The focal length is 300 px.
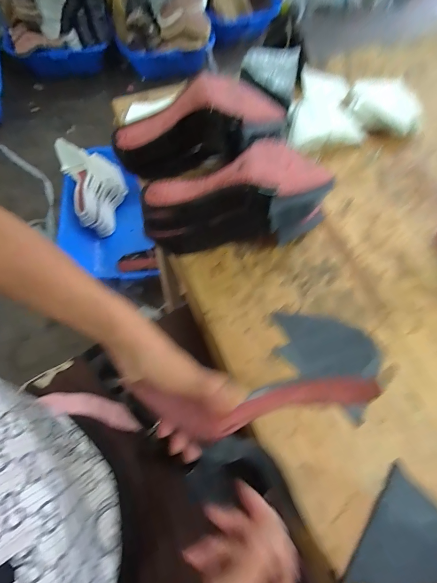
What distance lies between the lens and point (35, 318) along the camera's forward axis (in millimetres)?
1089

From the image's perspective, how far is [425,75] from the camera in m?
0.703

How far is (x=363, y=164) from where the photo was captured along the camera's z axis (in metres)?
0.571

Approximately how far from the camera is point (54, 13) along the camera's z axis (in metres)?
1.469

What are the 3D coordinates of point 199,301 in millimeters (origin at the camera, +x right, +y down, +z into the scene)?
(-26, 14, 428)

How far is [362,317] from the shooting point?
1.434 ft

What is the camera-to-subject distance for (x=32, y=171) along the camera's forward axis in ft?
4.413

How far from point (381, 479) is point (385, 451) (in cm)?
3.1

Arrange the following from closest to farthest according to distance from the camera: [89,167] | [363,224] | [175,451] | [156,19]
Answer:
1. [175,451]
2. [363,224]
3. [89,167]
4. [156,19]

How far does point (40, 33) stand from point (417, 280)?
1.829 meters

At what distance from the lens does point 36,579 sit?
17.3cm

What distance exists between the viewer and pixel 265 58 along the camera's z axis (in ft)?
1.793

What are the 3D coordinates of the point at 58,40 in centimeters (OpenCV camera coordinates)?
(-73.4, -115.6, 139.2)

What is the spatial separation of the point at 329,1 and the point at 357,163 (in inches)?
88.86

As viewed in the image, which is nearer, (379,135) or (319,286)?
(319,286)

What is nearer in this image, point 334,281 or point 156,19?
point 334,281

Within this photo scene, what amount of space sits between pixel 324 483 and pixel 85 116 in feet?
5.642

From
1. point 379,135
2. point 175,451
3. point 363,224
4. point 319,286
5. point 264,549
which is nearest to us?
point 264,549

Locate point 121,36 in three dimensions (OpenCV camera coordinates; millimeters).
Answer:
(-469, -1236, 1470)

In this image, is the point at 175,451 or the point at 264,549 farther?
the point at 175,451

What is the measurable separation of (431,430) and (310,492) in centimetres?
17.3

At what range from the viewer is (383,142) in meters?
0.586

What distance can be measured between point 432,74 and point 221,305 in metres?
0.774
